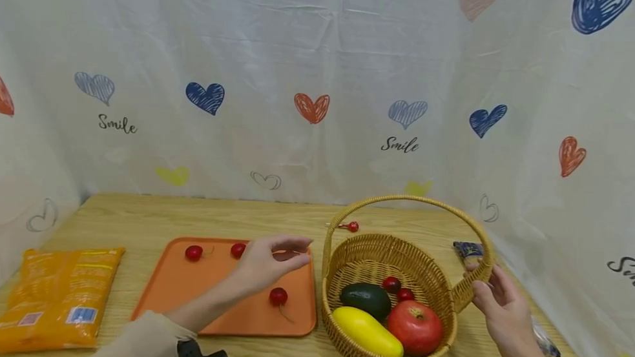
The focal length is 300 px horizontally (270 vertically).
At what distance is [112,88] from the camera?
0.548 meters

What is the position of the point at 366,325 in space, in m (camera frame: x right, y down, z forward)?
(0.074, 0.252, 0.472)

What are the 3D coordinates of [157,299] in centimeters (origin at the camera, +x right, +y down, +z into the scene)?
(-27.9, 23.3, 51.9)

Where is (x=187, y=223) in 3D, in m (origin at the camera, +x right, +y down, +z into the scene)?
(-0.301, 0.115, 0.685)

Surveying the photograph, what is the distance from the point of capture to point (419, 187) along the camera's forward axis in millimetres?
794

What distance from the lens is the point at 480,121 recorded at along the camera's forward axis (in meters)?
0.668

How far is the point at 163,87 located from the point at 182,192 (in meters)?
0.320

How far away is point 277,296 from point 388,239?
0.260 metres

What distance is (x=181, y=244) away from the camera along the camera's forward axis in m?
0.621

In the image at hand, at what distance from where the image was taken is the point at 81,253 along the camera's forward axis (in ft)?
1.740

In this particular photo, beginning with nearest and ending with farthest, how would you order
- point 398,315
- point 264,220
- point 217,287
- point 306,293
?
point 217,287
point 398,315
point 306,293
point 264,220

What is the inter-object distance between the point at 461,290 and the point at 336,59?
0.487 meters

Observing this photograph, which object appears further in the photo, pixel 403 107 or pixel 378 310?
pixel 403 107

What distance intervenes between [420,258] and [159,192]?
0.646 m

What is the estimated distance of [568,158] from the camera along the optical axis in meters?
0.565

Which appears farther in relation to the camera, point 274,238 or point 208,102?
point 208,102

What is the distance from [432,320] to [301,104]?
1.558 ft

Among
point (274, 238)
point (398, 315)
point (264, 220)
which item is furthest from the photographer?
point (264, 220)

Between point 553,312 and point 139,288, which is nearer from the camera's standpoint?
point 139,288

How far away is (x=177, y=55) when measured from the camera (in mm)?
525

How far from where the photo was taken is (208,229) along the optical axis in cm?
67.8

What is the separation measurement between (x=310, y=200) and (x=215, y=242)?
276 mm

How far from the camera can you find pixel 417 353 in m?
0.470
